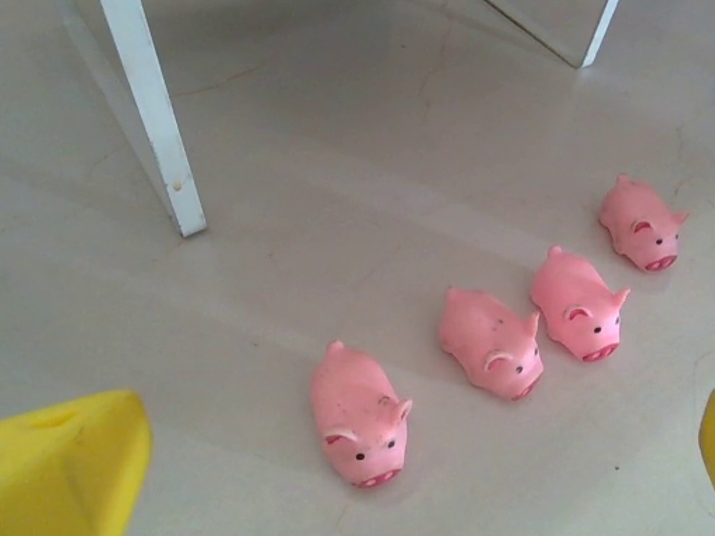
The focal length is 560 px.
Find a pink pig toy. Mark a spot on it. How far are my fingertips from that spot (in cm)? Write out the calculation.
Where the fingertips would meet: pixel (423, 417), depth ≈ 9.4 cm
Pink pig toy: pixel (359, 412), depth ≈ 18.9 cm
Ahead = object depth - fingertip depth = 18.9 - 9.4 = 9.5 cm
Right of the fingertips ≈ -2.0 cm
Down from the fingertips ≈ 3.4 cm
Distance = sqrt(ahead^2 + right^2 + down^2) = sqrt(9.5^2 + (-2.0)^2 + 3.4^2) = 10.3 cm
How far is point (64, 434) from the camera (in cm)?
7.5
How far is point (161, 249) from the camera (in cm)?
25.3
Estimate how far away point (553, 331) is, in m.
0.24
